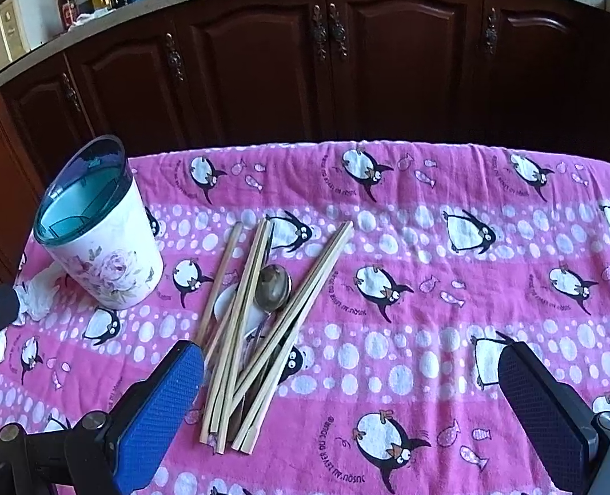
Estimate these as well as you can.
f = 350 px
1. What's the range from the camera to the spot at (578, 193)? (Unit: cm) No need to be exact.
~31 centimeters.
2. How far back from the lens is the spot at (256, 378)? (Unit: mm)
~263 millimeters.
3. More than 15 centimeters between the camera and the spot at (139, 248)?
Yes.
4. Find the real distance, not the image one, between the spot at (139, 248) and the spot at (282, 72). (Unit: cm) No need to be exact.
~72 centimeters.
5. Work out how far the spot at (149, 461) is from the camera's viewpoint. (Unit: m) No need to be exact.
~0.07 meters.
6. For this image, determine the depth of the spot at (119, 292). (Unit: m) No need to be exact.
~0.32 meters.
